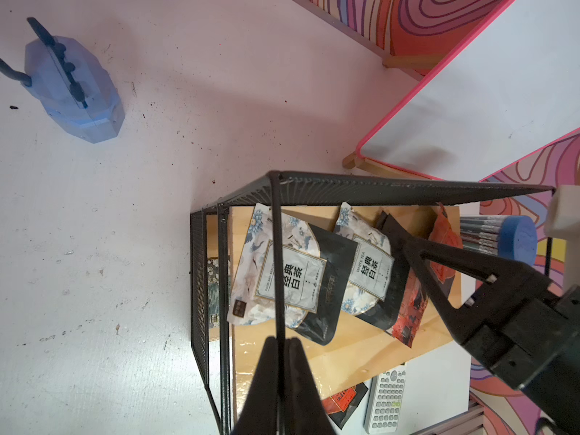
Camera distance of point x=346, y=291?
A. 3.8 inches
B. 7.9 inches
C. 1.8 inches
B
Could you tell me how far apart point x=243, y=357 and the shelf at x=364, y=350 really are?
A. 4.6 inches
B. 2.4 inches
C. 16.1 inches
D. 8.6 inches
A
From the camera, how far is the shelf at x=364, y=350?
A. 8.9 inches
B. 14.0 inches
A
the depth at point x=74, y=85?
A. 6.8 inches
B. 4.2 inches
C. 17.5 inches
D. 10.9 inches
A
